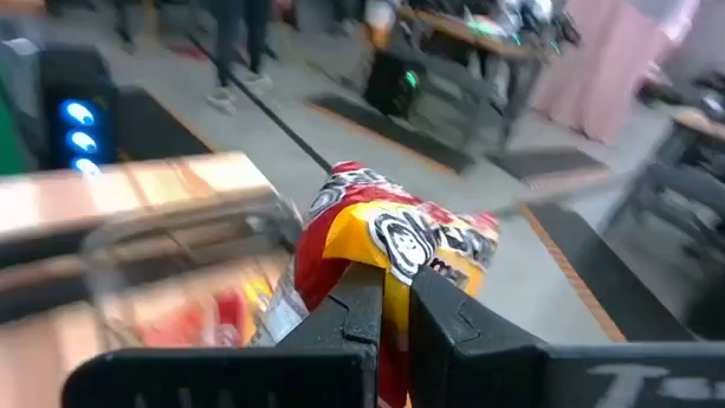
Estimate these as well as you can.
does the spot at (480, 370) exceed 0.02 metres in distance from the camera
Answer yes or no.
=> Yes
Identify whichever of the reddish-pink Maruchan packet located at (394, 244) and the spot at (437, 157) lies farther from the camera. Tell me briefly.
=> The more distant is the spot at (437, 157).
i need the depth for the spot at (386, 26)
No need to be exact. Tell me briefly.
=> About 3.8 metres from the camera.
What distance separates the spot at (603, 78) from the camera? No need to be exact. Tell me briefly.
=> Looks like 4.1 metres.
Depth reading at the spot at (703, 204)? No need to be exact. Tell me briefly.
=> Approximately 2.3 metres.
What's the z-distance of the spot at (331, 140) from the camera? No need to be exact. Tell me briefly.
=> About 2.7 metres.
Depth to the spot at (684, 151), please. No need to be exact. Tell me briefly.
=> The depth is 2.3 metres.
